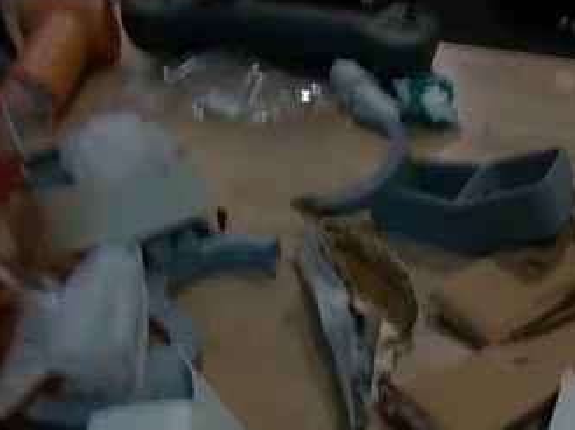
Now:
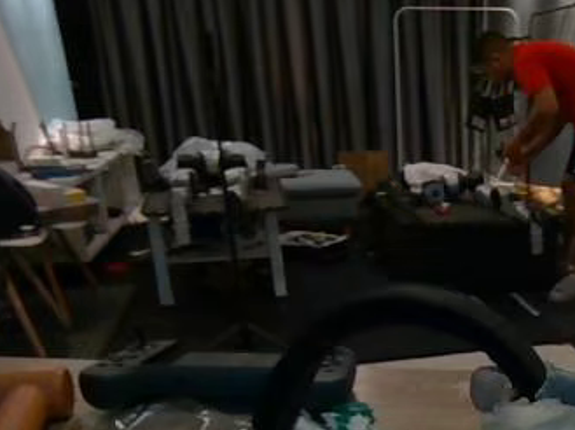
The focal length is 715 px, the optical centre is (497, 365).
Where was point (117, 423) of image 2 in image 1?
[165, 70]
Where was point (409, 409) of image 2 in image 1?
[495, 95]
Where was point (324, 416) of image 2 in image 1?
[395, 84]
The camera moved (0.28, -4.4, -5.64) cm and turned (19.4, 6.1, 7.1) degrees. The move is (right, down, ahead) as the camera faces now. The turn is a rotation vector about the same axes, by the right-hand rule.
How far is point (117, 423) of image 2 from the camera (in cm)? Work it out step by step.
Match in image 1: (165, 70)
Lens distortion: small
Without the rotation = (165, 70) rotated by (-19.4, -6.1, -7.1) degrees = (75, 364)
Disparity in y = 364 - 423 = -59 px
Pixels from centre = 364 - 365 = -1 px
Depth = (focal length * move down - pixels from centre * move ahead) / disparity = (715 * (-4.4) - (-1) * (-5.64)) / (-59) = (-3146 - 5.64) / (-59) = -3151.64 / (-59) = 53.4 cm
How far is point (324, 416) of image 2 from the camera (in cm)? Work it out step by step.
Match in image 1: (395, 84)
Lens distortion: small
Without the rotation = (395, 84) rotated by (-19.4, -6.1, -7.1) degrees = (307, 354)
Disparity in y = 354 - 416 = -62 px
Pixels from centre = 354 - 365 = -11 px
Depth = (focal length * move down - pixels from centre * move ahead) / disparity = (715 * (-4.4) - (-11) * (-5.64)) / (-62) = (-3146 - 62.04) / (-62) = -3208.04 / (-62) = 51.7 cm
